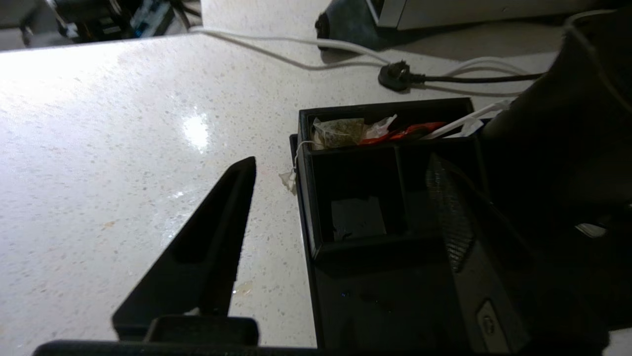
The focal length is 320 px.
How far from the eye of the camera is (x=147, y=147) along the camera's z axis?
1.126 ft

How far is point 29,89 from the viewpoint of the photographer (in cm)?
36.8

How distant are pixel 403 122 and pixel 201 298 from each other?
259 mm

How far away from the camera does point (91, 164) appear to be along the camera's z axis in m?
0.332

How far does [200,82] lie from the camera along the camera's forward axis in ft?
1.254

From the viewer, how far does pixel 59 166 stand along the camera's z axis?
0.330 metres

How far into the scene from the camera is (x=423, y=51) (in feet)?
1.434

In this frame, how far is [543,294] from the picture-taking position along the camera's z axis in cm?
6.9

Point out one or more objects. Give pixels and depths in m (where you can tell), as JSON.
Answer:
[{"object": "black compartment tray", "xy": [390, 237]}, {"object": "tea bag", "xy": [340, 133], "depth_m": 0.263}]

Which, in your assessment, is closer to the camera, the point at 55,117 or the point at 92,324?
the point at 92,324

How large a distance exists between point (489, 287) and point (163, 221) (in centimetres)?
30.2

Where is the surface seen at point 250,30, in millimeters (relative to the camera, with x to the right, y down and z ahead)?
(-89, -198, 422)

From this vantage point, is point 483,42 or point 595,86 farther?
point 483,42

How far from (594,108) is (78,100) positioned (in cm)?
48.8

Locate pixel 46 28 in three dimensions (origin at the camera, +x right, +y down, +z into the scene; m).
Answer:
(-1.044, -0.582, 1.217)

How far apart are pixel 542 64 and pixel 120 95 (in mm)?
556

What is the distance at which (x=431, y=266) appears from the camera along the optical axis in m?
0.304

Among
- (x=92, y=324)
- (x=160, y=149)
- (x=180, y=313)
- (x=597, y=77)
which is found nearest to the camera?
(x=180, y=313)
